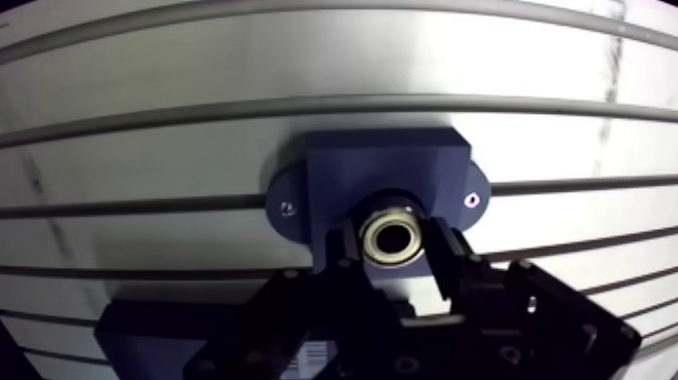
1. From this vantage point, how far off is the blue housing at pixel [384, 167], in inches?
Roughly 6.9 inches.
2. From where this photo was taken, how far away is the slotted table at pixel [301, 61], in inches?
Roughly 6.7 inches.
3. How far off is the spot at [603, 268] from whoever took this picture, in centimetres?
Roughly 25.5 centimetres.
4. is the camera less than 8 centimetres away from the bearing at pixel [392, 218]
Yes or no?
No.
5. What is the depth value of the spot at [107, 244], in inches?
Roughly 8.3 inches.
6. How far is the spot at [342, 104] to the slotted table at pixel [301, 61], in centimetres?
Roughly 3.0 centimetres.
